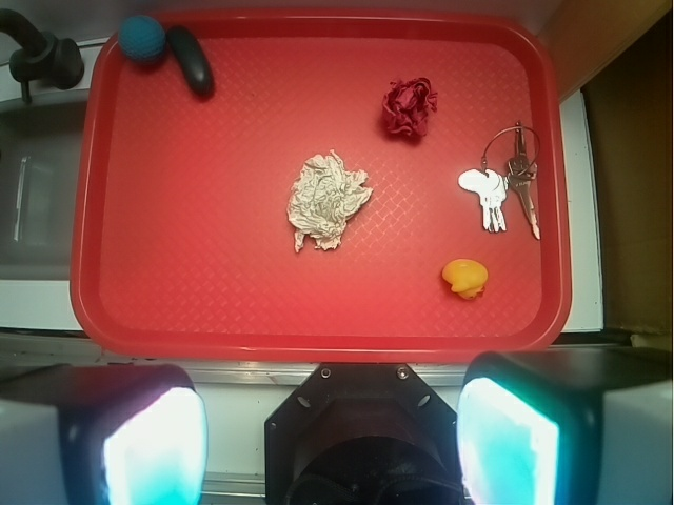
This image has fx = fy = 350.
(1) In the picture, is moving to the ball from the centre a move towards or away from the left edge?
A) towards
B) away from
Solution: A) towards
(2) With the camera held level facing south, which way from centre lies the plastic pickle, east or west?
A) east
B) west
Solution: A) east
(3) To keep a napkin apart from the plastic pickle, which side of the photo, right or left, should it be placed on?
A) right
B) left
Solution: A) right
